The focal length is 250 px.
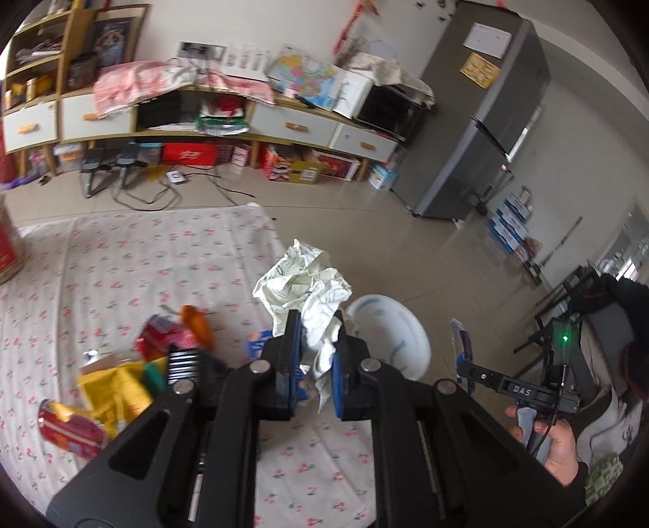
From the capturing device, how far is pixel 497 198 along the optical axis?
8.956ft

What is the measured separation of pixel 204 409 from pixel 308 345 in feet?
0.176

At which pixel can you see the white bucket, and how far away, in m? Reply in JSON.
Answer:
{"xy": [390, 329], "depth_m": 0.513}

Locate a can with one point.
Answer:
[69, 427]

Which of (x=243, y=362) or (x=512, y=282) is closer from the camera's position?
(x=243, y=362)

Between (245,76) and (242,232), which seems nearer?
(242,232)

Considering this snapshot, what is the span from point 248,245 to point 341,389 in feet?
1.211

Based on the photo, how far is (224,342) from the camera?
0.943ft

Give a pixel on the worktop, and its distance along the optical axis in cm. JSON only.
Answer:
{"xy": [142, 251], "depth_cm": 32.1}

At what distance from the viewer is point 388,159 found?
1607 millimetres

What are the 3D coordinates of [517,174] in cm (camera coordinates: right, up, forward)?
(282.0, 112.2, 245.3)

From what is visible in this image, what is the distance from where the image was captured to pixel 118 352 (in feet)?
0.702

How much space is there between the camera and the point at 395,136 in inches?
55.11

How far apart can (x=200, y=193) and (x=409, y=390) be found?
42.45 inches

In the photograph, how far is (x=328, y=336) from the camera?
0.102 meters

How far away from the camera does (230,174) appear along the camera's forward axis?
3.761ft

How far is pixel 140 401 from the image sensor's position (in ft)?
0.484

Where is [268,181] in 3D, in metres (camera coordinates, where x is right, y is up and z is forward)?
(-0.234, 0.379, 1.230)

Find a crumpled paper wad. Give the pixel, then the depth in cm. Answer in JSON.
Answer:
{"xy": [304, 284], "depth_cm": 13.9}

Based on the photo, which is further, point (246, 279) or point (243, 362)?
point (246, 279)
